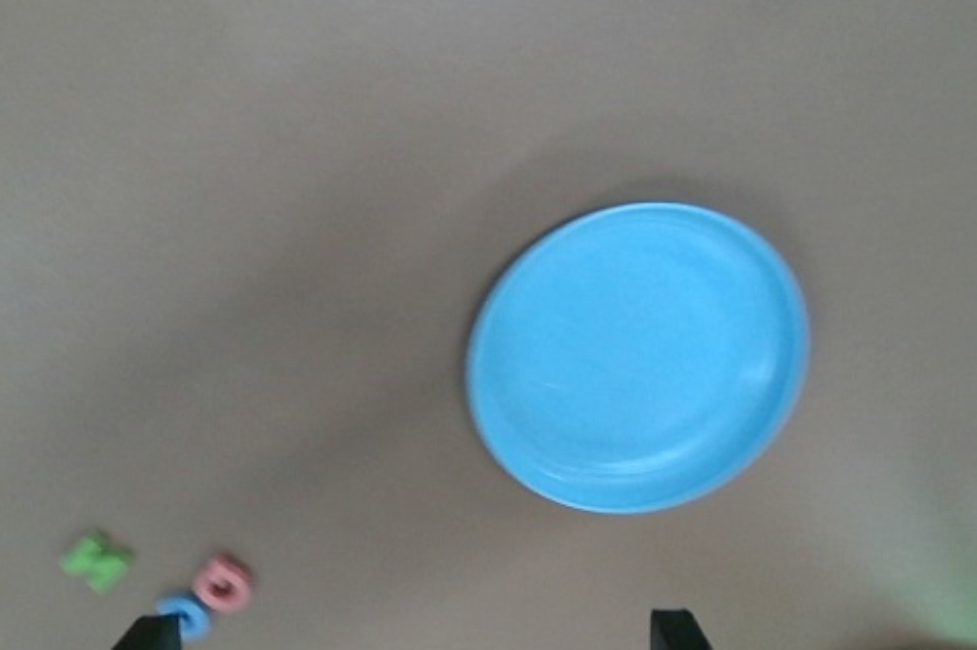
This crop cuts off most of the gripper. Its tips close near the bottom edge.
To line the hand up with the blue plate at pixel 639,357, how far left or right, and how far up or down? -> The end effector points straight at the blue plate at pixel 639,357 after shifting 117 mm to the right and 11 mm up.
How far away along the pointing direction is the blue plate at pixel 639,357 from the gripper fingertips? -> The remaining forward travel before the fingers are even with the blue plate at pixel 639,357 is 318 mm.
